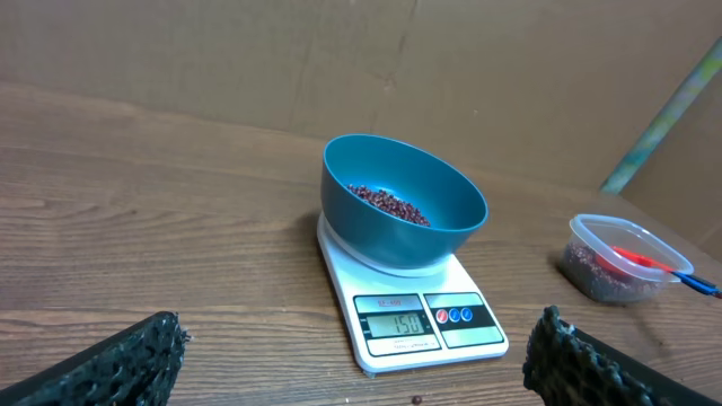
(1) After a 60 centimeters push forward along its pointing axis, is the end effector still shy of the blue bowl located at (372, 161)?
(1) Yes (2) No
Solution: 2
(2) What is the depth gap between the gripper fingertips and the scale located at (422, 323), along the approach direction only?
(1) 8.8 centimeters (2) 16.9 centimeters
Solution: 2
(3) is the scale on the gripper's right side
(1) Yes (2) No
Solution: 1
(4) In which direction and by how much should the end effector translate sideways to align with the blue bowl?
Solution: 1.2 centimeters to the right
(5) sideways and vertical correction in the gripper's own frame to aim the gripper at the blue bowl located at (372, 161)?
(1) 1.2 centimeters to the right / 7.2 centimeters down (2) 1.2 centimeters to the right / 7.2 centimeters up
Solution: 1
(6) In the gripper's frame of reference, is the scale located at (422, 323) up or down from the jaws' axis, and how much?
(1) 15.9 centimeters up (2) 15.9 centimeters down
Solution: 2
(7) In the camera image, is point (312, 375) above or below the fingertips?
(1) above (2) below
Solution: 2
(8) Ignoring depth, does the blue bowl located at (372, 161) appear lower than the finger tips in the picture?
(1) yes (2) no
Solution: 2
